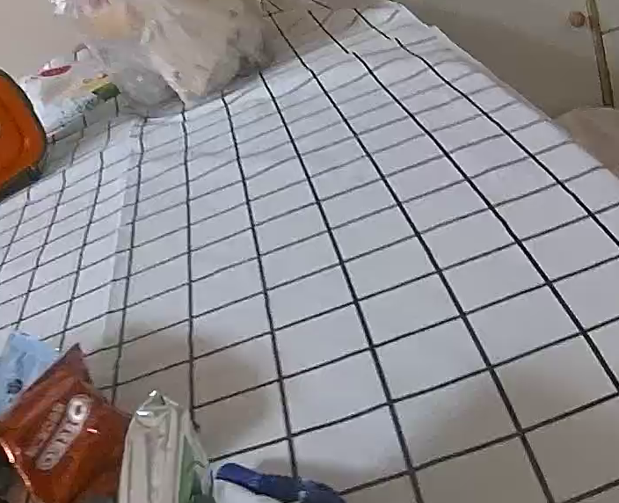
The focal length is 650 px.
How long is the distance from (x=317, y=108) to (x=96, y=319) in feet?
0.91

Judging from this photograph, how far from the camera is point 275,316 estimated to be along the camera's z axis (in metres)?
0.35

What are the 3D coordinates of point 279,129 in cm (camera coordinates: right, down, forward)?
(-2.4, -10.6, 56.6)

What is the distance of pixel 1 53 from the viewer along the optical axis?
39.00 inches

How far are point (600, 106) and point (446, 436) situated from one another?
0.78m

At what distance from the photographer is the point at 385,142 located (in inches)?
18.81

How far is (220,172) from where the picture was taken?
1.750 feet

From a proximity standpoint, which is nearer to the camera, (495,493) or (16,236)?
(495,493)

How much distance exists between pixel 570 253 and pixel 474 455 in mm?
128

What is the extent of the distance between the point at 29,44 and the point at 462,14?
69.1cm

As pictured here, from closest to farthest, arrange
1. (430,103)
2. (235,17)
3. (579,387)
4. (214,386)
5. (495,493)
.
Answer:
(495,493) → (579,387) → (214,386) → (430,103) → (235,17)

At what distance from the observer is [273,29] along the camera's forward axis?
2.696 feet

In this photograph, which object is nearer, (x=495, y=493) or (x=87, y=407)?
(x=495, y=493)

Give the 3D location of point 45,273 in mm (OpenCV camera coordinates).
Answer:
(-212, 15, 499)

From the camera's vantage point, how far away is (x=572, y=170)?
37.5cm

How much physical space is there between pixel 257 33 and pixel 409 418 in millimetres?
544

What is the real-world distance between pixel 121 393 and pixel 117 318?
2.96 inches

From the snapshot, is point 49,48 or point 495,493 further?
point 49,48

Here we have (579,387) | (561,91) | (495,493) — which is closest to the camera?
(495,493)

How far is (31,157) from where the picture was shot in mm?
685

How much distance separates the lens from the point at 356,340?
0.32 meters

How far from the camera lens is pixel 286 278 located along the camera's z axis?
0.38m

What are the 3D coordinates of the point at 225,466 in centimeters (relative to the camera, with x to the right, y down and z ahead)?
(-3.4, 9.0, 26.4)
